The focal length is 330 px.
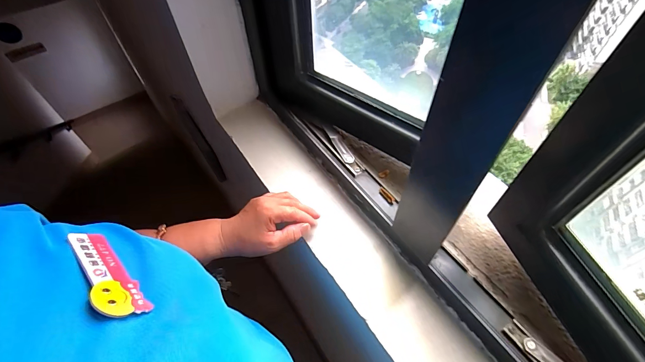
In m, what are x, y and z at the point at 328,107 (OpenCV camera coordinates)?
(0.010, -0.130, 0.580)

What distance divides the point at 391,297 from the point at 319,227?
145 mm

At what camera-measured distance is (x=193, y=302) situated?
249mm

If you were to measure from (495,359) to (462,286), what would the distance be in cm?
8.7

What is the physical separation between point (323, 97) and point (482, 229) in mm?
333

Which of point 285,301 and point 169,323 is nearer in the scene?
point 169,323

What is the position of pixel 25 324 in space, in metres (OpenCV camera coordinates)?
(-0.154, 0.075, 0.171)

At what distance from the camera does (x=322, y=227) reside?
50.9 cm

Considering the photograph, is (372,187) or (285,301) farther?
(285,301)

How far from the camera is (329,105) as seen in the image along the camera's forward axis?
1.878ft

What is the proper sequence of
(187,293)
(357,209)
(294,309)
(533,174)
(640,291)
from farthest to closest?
1. (294,309)
2. (357,209)
3. (533,174)
4. (640,291)
5. (187,293)

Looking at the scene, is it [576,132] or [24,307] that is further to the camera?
[576,132]

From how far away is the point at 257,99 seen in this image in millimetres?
676

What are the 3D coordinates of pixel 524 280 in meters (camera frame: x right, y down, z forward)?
(0.276, 0.135, 0.449)

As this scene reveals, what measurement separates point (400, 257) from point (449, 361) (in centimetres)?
13.8

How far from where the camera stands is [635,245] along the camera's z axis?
313mm

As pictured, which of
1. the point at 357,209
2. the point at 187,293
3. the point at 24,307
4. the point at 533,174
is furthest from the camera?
the point at 357,209

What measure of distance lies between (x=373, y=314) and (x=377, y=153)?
0.888 ft

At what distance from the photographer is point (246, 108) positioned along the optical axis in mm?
659

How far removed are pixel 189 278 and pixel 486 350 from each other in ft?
1.178

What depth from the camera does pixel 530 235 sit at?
41.4 centimetres

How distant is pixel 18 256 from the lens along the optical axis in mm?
198

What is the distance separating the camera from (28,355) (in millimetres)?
160
